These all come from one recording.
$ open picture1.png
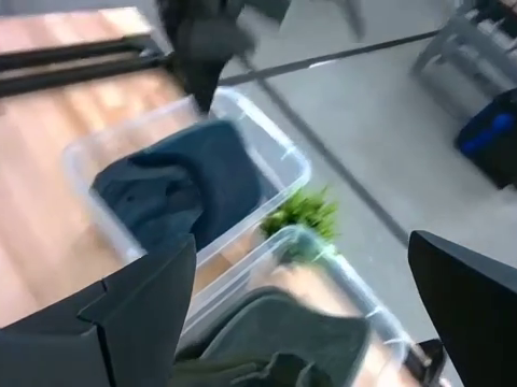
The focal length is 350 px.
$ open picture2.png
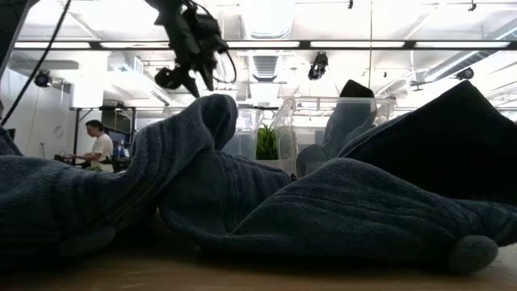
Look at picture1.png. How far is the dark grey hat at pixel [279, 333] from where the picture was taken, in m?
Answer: Depth: 0.42 m.
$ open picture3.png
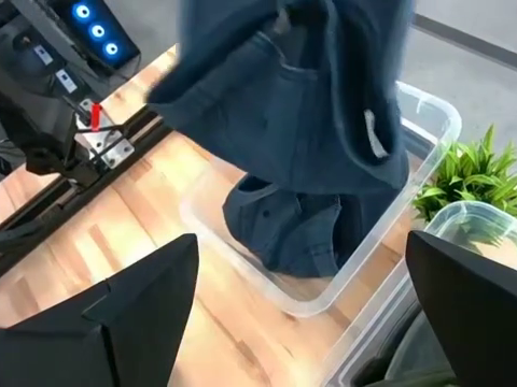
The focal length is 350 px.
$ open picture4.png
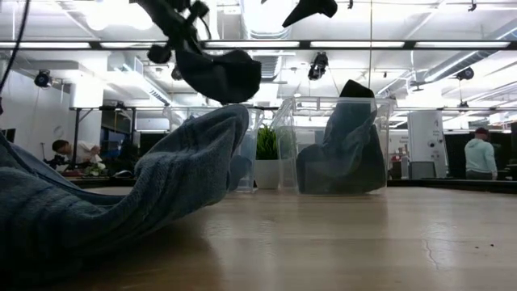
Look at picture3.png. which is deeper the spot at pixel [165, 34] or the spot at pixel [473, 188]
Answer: The spot at pixel [165, 34] is more distant.
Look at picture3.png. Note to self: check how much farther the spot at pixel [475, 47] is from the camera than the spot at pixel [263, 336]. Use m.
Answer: About 1.11 m further away.
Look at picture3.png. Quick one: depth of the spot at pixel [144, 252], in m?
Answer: The depth is 0.52 m.
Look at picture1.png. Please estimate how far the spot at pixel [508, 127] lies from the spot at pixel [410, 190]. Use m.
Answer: Roughly 0.79 m in a straight line.
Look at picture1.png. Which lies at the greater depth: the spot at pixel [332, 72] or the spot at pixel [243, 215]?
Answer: Probably the spot at pixel [332, 72].
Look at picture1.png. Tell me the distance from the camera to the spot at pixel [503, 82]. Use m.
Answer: 2.59 m from the camera.
